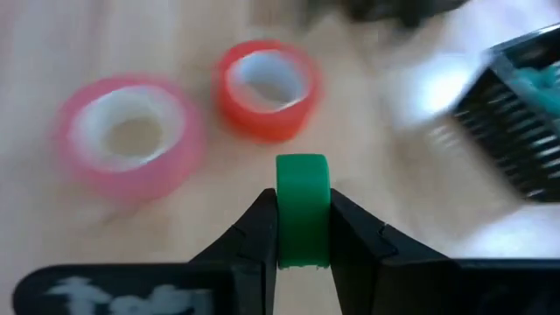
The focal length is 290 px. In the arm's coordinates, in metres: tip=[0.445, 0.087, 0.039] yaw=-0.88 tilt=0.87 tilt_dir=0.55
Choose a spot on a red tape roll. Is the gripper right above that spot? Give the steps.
Red tape roll: pixel (269, 78)
Where the gripper would land: (305, 205)
Error right in the image ≈ -0.010 m
Error up in the image ≈ 0.101 m
Image right, in the arm's axes = (cos(yaw), sin(yaw)) = (cos(-0.88), sin(-0.88)) = (0.637, -0.771)
Image up, in the arm's axes = (-sin(yaw), cos(yaw)) = (0.771, 0.637)
Move = error right * image right + error up * image up = -0.010 * (0.637, -0.771) + 0.101 * (0.771, 0.637) = (0.072, 0.072) m
Target = tip + move = (0.445, 0.087) + (0.072, 0.072) = (0.517, 0.159) m
Distance to move = sqrt(0.072^2 + 0.072^2) = 0.102 m
Lined up (within 0.02 m)? 0.102 >= 0.02, so no
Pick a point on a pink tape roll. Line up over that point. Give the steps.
Pink tape roll: pixel (133, 178)
Where the gripper would land: (305, 205)
Error right in the image ≈ -0.073 m
Error up in the image ≈ 0.016 m
Image right, in the arm's axes = (cos(yaw), sin(yaw)) = (cos(-0.88), sin(-0.88)) = (0.637, -0.771)
Image up, in the arm's axes = (-sin(yaw), cos(yaw)) = (0.771, 0.637)
Move = error right * image right + error up * image up = -0.073 * (0.637, -0.771) + 0.016 * (0.771, 0.637) = (-0.034, 0.066) m
Target = tip + move = (0.445, 0.087) + (-0.034, 0.066) = (0.411, 0.153) m
Distance to move = sqrt((-0.034)^2 + 0.066^2) = 0.074 m
Lined up before moving (within 0.02 m)? 0.074 >= 0.02, so no
